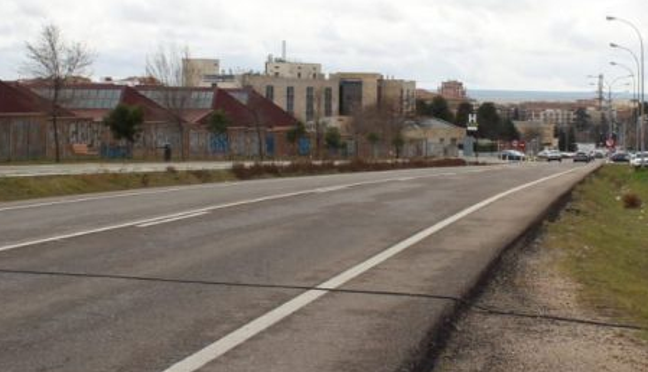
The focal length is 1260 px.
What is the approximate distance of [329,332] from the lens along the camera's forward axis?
9.58 meters

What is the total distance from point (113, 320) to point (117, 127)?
196ft

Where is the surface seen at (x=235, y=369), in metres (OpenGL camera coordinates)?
(-0.57, -1.19, -8.09)

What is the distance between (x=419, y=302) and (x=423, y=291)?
700 mm

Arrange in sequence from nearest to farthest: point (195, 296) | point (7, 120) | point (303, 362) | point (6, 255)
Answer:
point (303, 362) → point (195, 296) → point (6, 255) → point (7, 120)

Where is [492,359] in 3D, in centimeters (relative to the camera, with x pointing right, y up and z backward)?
(118, -122, -871)

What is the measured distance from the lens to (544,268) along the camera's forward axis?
14578mm

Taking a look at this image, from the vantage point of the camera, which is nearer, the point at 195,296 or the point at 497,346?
the point at 497,346

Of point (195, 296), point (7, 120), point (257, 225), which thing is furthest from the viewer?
point (7, 120)

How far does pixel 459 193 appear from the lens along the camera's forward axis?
32145mm

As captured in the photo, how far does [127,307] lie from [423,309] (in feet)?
8.29

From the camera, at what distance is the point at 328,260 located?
1465cm

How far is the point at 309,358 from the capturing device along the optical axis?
8.54 m

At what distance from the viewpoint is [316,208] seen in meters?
24.4

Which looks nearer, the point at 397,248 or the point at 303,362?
the point at 303,362

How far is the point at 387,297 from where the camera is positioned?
37.8 ft

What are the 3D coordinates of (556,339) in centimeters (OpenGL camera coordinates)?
(179, -118, -958)

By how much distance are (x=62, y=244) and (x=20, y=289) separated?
176 inches

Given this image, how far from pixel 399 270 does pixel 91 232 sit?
5.95 meters

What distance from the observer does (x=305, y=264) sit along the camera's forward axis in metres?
14.1

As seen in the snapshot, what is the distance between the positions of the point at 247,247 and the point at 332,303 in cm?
518

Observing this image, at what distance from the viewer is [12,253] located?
590 inches

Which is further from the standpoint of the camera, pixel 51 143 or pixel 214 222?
pixel 51 143
